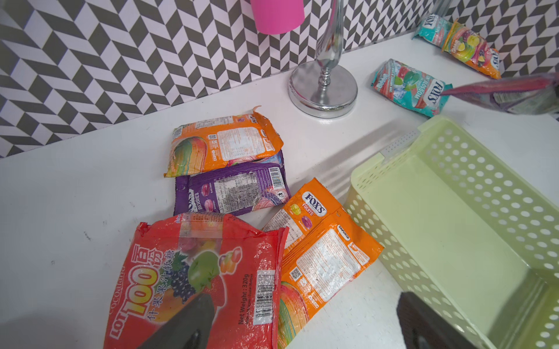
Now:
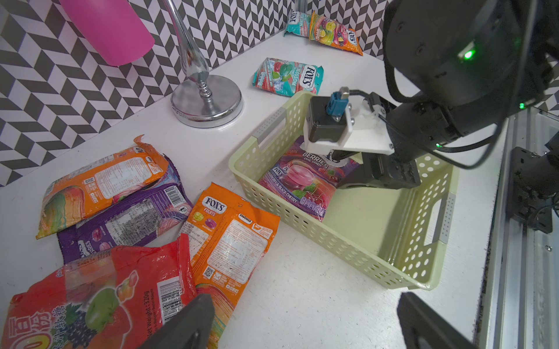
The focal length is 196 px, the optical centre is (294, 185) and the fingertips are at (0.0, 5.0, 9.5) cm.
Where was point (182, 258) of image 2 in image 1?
[281, 253]
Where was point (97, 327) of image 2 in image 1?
[196, 286]
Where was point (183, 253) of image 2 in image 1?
[282, 247]
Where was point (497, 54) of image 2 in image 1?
out of view
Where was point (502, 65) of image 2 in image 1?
out of view
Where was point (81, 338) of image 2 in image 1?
[181, 290]
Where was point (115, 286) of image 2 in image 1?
[218, 254]
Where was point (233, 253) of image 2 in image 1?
[322, 264]
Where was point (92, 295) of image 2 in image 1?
[197, 252]
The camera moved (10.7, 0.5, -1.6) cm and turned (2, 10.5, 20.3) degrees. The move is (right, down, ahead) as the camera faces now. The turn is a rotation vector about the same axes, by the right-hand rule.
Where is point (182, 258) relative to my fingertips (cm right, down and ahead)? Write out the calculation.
In image 1: (281, 253)
Lens distortion: small
Without the rotation = (281, 253) rotated by (-2, -10.5, -20.3) degrees = (271, 269)
Disparity in x = 271 − 182 = 89 px
Pixels from centre = 271 − 294 = -23 px
Depth = (focal length × move right − pixels from centre × move ahead) ÷ disparity = (196 × 10.7 − (-23) × (-1.6)) ÷ 89 = (2097.2 − 36.8) ÷ 89 = 2060.4 ÷ 89 = 23.2 cm
Right of the camera ≈ -13.4 cm
Down from the camera ≈ 8.1 cm
Offset = (right, down, depth) − fingertips = (-13.4, 8.1, 23.2) − (0.0, 5.0, 9.5) = (-13.4, 3.1, 13.7) cm
Between the fingers? no
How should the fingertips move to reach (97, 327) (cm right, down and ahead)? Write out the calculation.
In image 1: (196, 286)
Lens distortion: small
Without the rotation = (196, 286) rotated by (-2, -10.5, -20.3) degrees = (194, 344)
Disparity in x = 194 − 97 = 97 px
Pixels from centre = 194 − 294 = -100 px
Depth = (focal length × move right − pixels from centre × move ahead) ÷ disparity = (196 × 10.7 − (-100) × (-1.6)) ÷ 97 = (2097.2 − 160) ÷ 97 = 1937.2 ÷ 97 = 20.0 cm
Right of the camera ≈ -20.4 cm
Down from the camera ≈ 13.5 cm
Offset = (right, down, depth) − fingertips = (-20.4, 13.5, 20.0) − (0.0, 5.0, 9.5) = (-20.4, 8.5, 10.5) cm
Between the fingers? no
